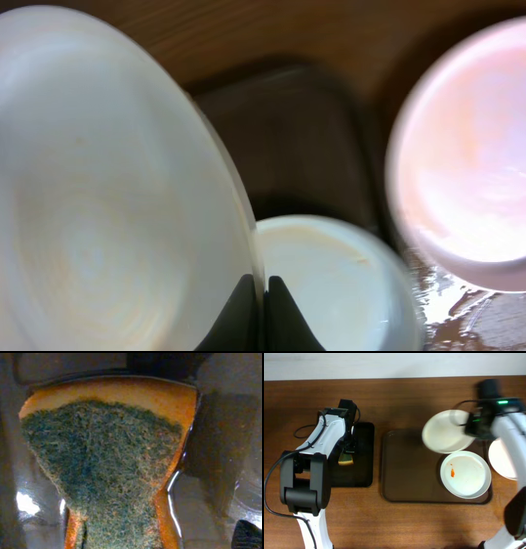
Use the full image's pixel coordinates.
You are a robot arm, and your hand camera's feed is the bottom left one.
The spot at (x=209, y=363) from the spot at (x=35, y=540), distance? (in centimetres) Format: JSON
=> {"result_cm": 12}
The spot at (x=31, y=470) from the spot at (x=123, y=458), distance? (in centimetres) Format: JSON
=> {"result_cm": 5}
The spot at (x=96, y=451) from the spot at (x=218, y=441), distance? (in centimetres) Format: JSON
=> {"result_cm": 5}
Verify: the spot at (x=96, y=451) has smaller depth from the camera than the spot at (x=31, y=470). Format: JSON
=> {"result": true}
what is distance of the spot at (x=63, y=405) to the camera
(in centimetres) Format: JSON
=> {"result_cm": 8}
How far is the spot at (x=218, y=441) from me, looking through this camera? (in centimetres) Format: JSON
=> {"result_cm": 10}
